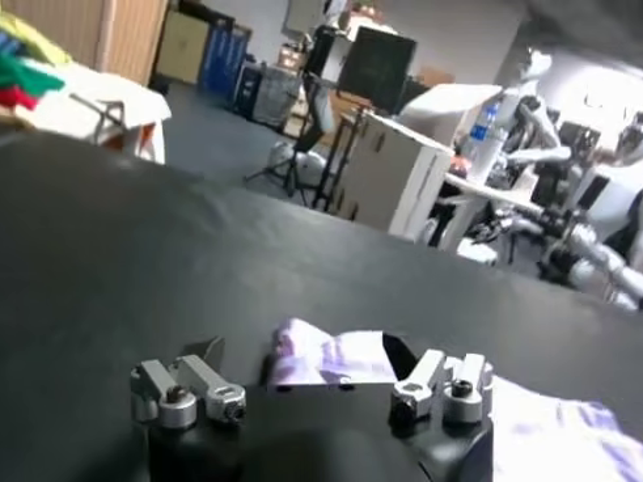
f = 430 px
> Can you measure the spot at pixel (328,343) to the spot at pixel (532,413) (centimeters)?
14.2
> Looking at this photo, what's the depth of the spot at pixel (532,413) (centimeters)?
29.0
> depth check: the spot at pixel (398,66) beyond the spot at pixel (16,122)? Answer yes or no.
yes
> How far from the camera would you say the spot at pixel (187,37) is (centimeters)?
680.5
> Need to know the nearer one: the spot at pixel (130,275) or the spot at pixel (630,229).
spot at pixel (130,275)
